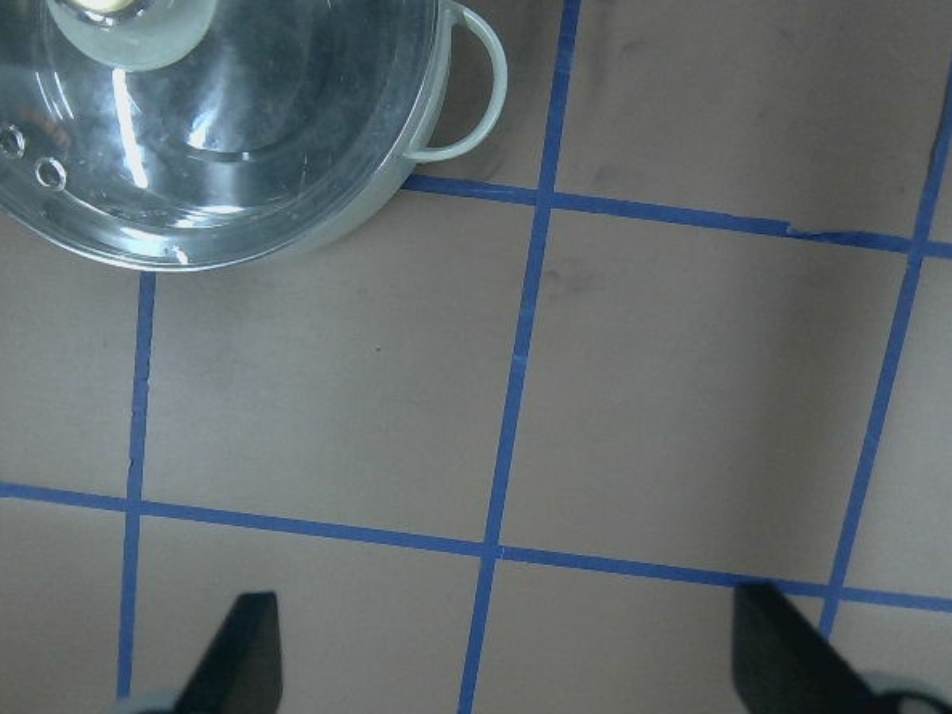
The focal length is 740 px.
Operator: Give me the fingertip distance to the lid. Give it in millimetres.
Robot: 310 millimeters
